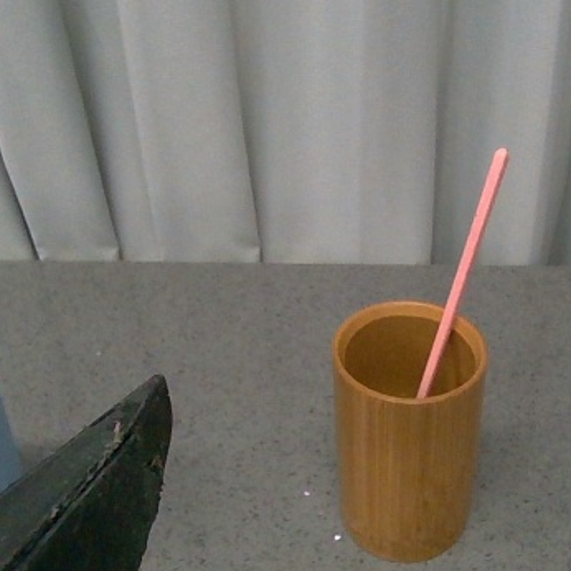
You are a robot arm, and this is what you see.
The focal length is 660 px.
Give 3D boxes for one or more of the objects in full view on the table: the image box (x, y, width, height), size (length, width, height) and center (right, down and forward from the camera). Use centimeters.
orange cup: [333, 302, 154, 261]; [7.9, 7.8, 12.7]; [7.0, 8.8, 37.9] cm

